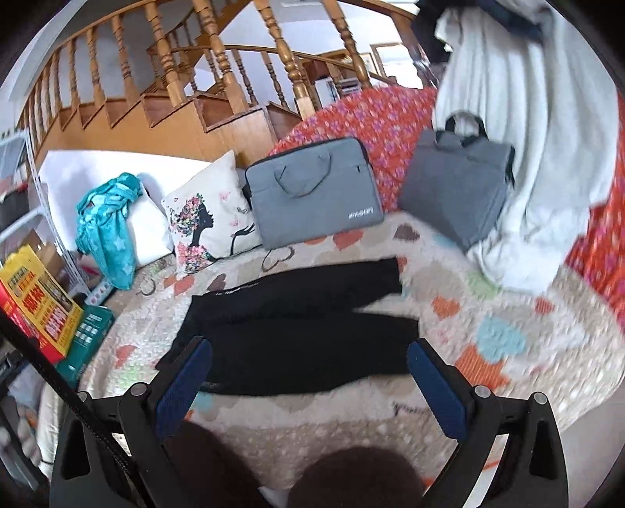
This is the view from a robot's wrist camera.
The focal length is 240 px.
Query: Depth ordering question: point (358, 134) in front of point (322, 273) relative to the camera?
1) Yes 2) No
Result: 2
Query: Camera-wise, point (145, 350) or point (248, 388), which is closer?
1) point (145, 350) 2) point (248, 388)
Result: 2
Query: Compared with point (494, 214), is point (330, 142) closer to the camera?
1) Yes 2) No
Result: 2
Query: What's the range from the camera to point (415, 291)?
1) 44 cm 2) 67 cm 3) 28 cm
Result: 1
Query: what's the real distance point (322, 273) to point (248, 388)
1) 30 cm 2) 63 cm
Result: 1
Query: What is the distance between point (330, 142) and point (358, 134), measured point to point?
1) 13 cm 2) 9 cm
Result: 2
